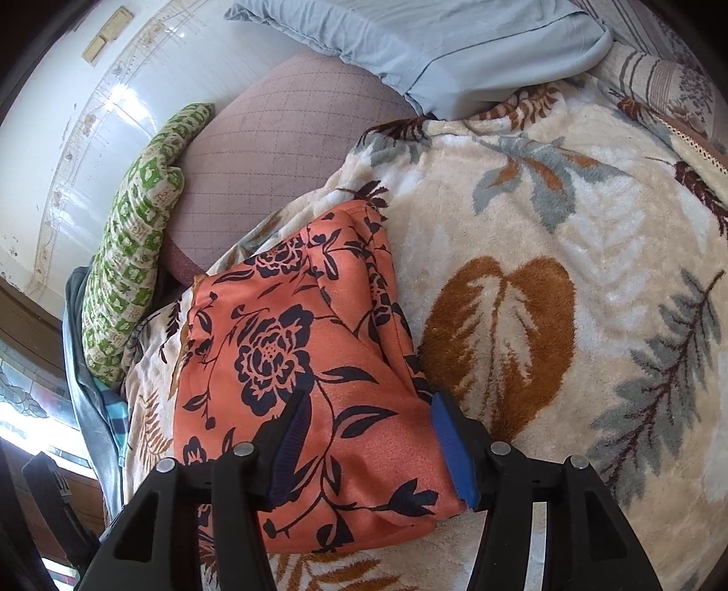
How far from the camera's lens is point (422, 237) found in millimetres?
223

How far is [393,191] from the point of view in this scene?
264mm

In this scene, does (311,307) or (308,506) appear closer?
(308,506)

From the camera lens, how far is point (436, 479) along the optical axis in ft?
0.31

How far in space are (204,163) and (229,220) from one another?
0.365ft

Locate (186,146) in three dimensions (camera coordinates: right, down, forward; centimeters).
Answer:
(-33.7, -32.0, 35.7)

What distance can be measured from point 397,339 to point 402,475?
76 mm

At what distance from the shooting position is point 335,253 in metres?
0.19

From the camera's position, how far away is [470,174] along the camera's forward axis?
22.1cm

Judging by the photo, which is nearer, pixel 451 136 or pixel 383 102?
pixel 451 136

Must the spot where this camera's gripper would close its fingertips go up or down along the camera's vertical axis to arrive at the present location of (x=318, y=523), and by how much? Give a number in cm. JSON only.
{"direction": "down", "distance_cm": 6.3}

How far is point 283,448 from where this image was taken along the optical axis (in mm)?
82

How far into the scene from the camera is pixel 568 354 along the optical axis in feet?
0.43

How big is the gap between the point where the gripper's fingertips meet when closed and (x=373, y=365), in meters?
0.02

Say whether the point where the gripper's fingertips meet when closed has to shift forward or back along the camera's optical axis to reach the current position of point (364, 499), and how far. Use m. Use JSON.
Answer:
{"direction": "back", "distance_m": 0.023}

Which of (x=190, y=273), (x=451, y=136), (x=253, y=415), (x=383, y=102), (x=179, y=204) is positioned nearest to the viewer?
(x=253, y=415)

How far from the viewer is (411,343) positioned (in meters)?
0.16

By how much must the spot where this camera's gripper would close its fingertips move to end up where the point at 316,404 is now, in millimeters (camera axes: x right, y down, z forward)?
(-28, 7, 9)

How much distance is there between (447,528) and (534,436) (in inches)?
2.77

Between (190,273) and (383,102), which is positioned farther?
(190,273)

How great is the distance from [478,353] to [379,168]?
0.22 meters

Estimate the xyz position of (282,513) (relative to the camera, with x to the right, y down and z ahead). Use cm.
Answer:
(-4.6, 10.2, 11.6)

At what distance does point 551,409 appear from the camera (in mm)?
118

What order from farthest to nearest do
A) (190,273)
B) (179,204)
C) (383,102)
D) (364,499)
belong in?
(190,273), (179,204), (383,102), (364,499)

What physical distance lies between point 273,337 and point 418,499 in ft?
0.43

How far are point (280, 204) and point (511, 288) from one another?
35.8 centimetres

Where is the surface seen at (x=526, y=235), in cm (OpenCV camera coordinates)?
(11.2, -6.1, 17.1)
